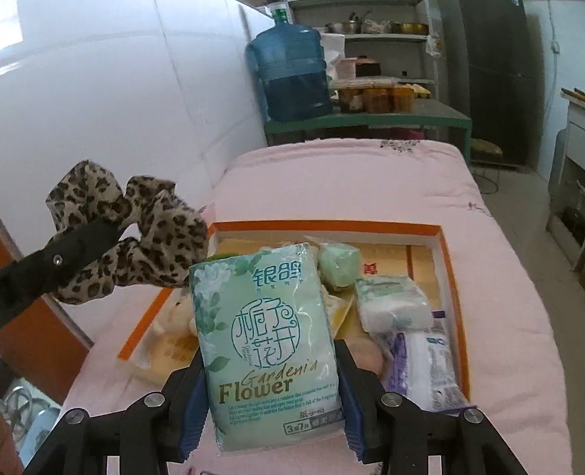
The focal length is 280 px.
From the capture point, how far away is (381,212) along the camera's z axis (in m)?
0.40

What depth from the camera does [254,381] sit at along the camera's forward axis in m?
0.09

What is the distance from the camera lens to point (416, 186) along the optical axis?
0.45 m

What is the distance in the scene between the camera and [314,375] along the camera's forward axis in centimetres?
9.0

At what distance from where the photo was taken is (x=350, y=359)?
9.4 centimetres

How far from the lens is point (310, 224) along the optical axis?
348mm

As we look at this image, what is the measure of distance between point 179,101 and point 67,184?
1.589ft

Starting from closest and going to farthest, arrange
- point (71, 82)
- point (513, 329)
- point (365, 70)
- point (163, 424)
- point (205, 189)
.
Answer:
point (163, 424) → point (513, 329) → point (71, 82) → point (205, 189) → point (365, 70)

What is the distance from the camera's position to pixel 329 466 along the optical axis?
149mm

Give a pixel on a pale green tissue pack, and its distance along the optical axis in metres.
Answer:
(267,344), 0.095 metres

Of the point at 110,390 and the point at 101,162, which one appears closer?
the point at 110,390

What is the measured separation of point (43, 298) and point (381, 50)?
2.40 m

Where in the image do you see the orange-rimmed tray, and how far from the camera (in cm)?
[447,262], 25.8 cm

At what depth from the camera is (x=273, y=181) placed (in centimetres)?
54.3

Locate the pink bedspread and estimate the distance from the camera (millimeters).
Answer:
[509, 280], 256 millimeters

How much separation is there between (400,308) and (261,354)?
0.14 meters

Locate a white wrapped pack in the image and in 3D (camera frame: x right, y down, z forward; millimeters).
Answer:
(390, 303), at (75, 48, 199)

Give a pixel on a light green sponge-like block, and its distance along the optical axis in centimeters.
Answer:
(340, 259), 25.7 centimeters

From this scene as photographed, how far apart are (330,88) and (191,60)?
622 millimetres

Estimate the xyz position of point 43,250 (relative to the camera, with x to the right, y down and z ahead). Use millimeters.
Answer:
(-114, 2, 92)

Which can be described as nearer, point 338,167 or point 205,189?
point 338,167

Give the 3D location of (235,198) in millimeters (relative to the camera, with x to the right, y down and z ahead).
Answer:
(-103, -73, 512)
